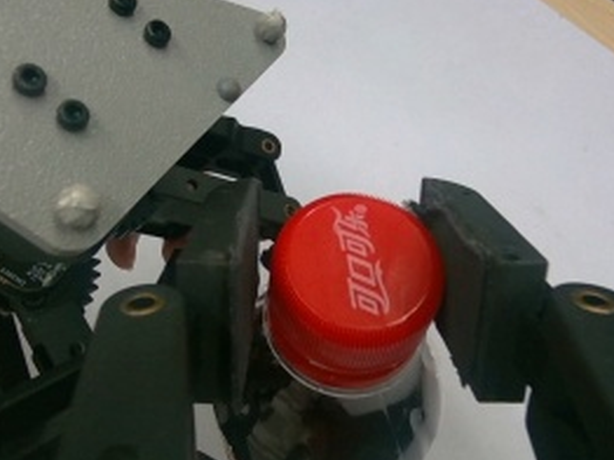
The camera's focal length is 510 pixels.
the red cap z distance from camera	10.1 centimetres
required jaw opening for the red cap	3.4 centimetres
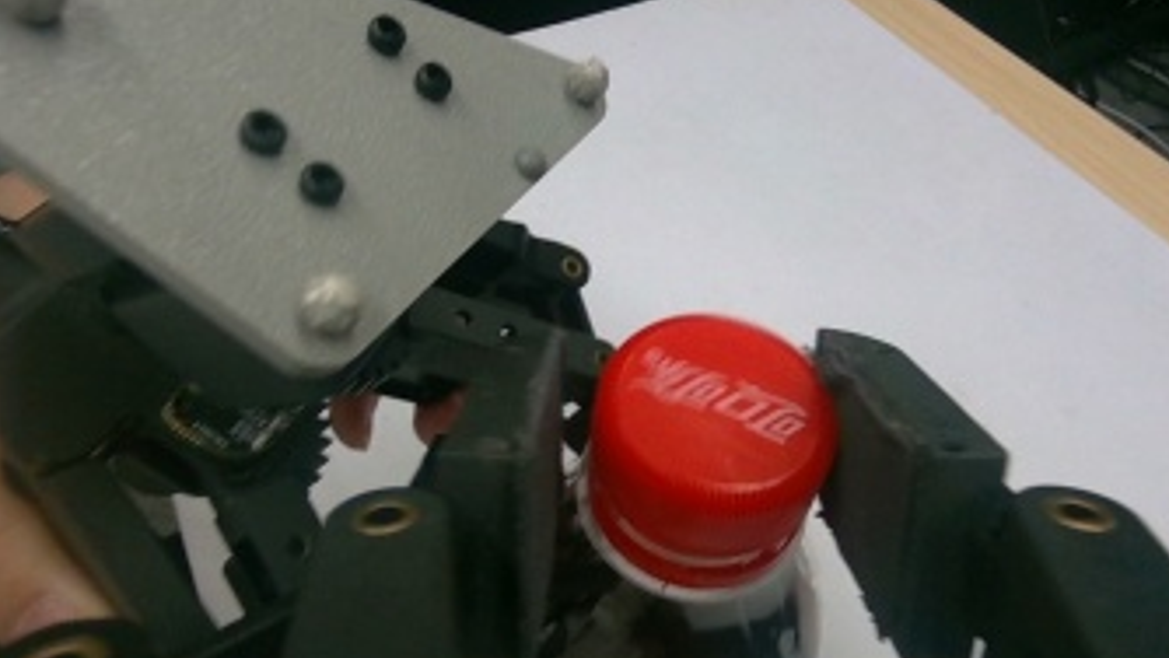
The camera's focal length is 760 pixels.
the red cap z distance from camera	10.7 centimetres
